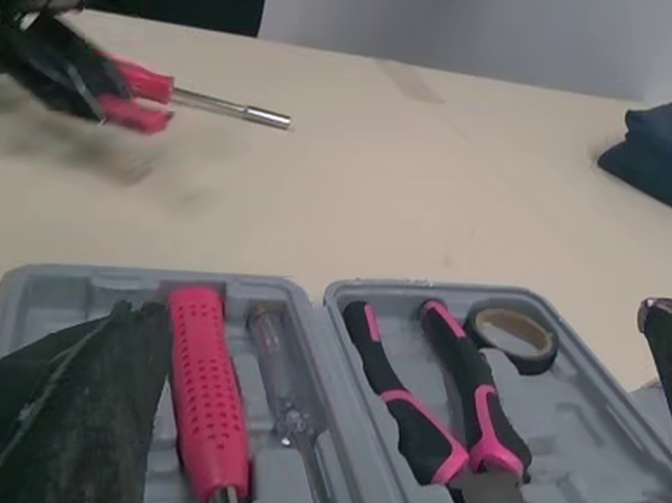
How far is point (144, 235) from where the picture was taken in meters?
0.350

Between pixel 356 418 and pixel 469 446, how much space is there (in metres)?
0.045

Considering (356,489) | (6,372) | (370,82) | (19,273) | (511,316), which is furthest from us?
(370,82)

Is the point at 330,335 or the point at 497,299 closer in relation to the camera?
the point at 330,335

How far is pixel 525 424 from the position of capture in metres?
0.270

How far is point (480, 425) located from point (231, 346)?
101mm

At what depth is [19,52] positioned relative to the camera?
1.199 feet

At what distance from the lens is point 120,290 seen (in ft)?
0.911

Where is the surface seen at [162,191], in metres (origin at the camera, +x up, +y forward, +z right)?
(0.034, 0.391, -0.098)

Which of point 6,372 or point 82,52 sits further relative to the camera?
point 82,52

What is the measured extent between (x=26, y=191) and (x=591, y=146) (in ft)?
1.794

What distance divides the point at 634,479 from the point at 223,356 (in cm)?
16.5

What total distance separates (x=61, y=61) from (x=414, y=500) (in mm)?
292

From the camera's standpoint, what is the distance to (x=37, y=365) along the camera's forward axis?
0.233 ft

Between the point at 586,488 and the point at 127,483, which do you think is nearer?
the point at 127,483

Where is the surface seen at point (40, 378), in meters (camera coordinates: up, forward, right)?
(-0.012, 0.068, -0.029)

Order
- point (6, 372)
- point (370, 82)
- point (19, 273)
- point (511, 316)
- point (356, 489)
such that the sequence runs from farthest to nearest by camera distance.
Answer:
point (370, 82) → point (511, 316) → point (19, 273) → point (356, 489) → point (6, 372)

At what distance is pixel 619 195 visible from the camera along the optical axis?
59.6cm

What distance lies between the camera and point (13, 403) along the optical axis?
6.5 cm

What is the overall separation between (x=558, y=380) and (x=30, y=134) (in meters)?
0.323

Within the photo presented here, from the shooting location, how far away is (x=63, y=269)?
0.904 feet

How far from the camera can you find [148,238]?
34.8 cm

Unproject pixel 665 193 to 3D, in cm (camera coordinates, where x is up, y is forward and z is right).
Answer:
(5.3, 60.6, 29.8)
